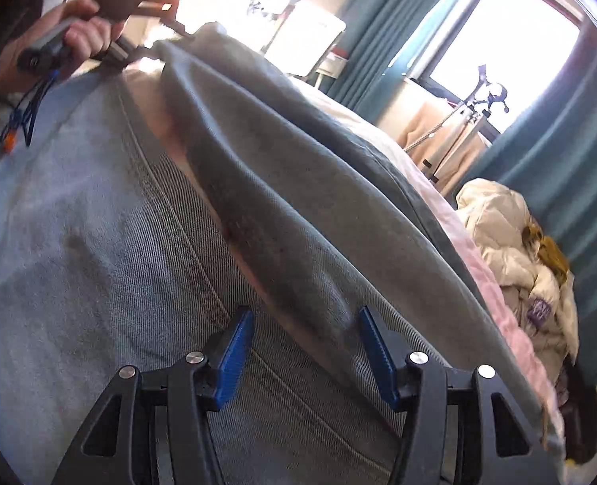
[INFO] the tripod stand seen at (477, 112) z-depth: 71.4 centimeters
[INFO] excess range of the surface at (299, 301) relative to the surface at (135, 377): 5.7 centimeters
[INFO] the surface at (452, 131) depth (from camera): 85.9 centimeters
